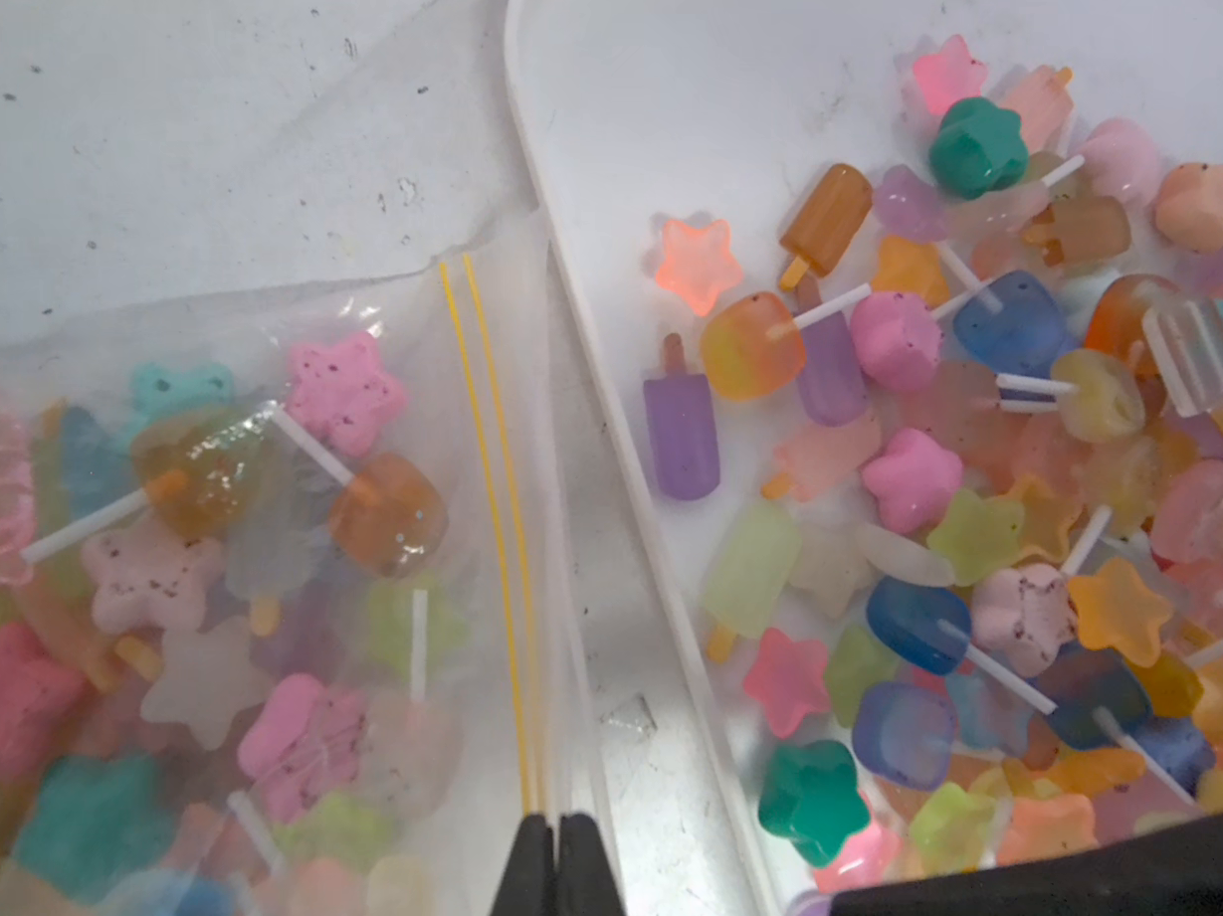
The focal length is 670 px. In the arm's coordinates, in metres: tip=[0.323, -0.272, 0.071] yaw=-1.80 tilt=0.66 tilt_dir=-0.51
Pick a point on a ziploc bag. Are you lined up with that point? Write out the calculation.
Ziploc bag: at (93, 809)
Spot straight below the gripper: (520, 768)
Error right in the image ≈ -0.075 m
Error up in the image ≈ 0.001 m
Image right, in the arm's axes = (cos(yaw), sin(yaw)) = (cos(-1.80), sin(-1.80)) = (-0.227, -0.974)
Image up, in the arm's axes = (-sin(yaw), cos(yaw)) = (0.974, -0.227)
Move = error right × image right + error up × image up = -0.075 × (-0.227, -0.974) + 0.001 × (0.974, -0.227) = (0.018, 0.073) m
Target = tip + move = (0.323, -0.272) + (0.018, 0.073) = (0.341, -0.199) m
Distance to move = √(0.018² + 0.073²) = 0.075 m
Lined up (within 0.02 m)? 0.075 ≥ 0.02, so no
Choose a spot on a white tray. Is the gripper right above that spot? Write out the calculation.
White tray: at (710, 29)
Spot straight below the gripper: (520, 768)
Error right in the image ≈ 0.045 m
Error up in the image ≈ 0.164 m
Image right, in the arm's axes = (cos(yaw), sin(yaw)) = (cos(-1.80), sin(-1.80)) = (-0.227, -0.974)
Image up, in the arm's axes = (-sin(yaw), cos(yaw)) = (0.974, -0.227)
Move = error right × image right + error up × image up = 0.045 × (-0.227, -0.974) + 0.164 × (0.974, -0.227) = (0.150, -0.081) m
Target = tip + move = (0.323, -0.272) + (0.150, -0.081) = (0.473, -0.353) m
Distance to move = √(0.150² + (-0.081)²) = 0.170 m
Lined up (within 0.02 m)? 0.170 ≥ 0.02, so no
